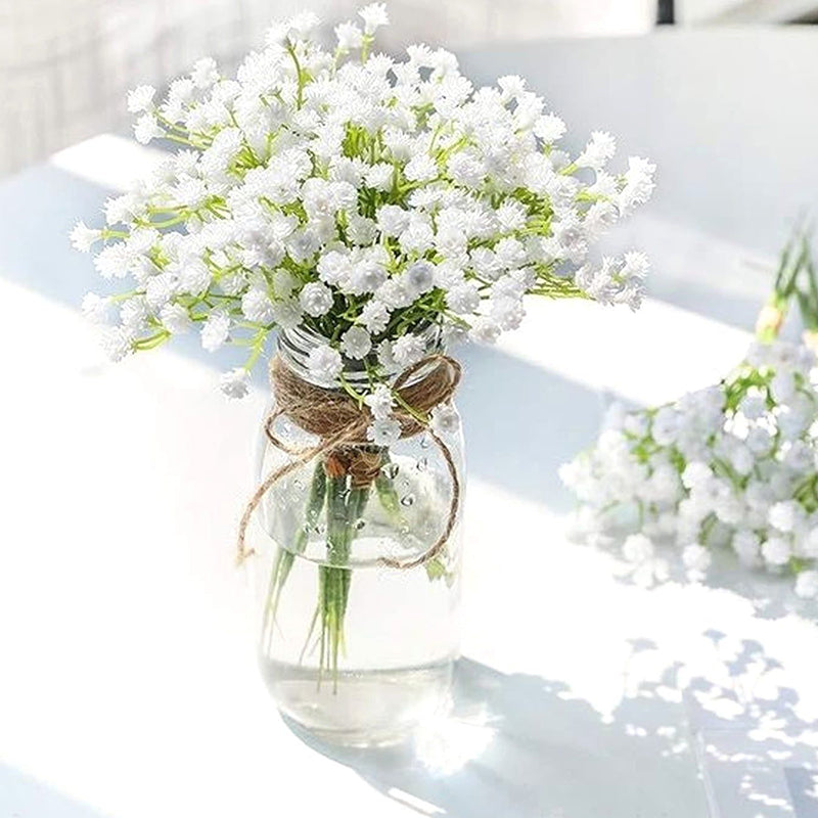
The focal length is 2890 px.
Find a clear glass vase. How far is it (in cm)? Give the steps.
Pixel: (358, 576)
Opposite edges: (318, 336), (364, 744)
Span in the image = √((364 - 318)² + (744 - 336)²) = 411 px
Physical span ≈ 16.6 cm
Distance = focal length · physical span / span in the image = 2890 · 16.6 / 411 = 116.7 cm
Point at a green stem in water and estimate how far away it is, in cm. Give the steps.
Pixel: (297, 548)
Opposite edges: (268, 650), (323, 466)
Span in the image = √((323 - 268)² + (650 - 466)²) = 192 px
Physical span ≈ 7.7 cm
Distance = focal length · physical span / span in the image = 2890 · 7.7 / 192 = 115.9 cm
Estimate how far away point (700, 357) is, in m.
1.43
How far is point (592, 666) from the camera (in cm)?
123.6
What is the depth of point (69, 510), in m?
1.31
